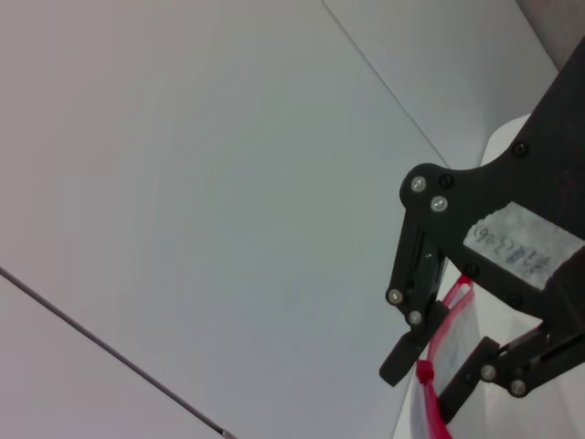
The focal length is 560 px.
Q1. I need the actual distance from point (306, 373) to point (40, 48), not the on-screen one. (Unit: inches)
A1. 12 inches.

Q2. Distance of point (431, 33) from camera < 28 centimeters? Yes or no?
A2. No.

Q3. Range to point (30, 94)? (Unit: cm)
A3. 35 centimeters.

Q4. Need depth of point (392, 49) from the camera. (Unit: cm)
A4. 60 centimeters.

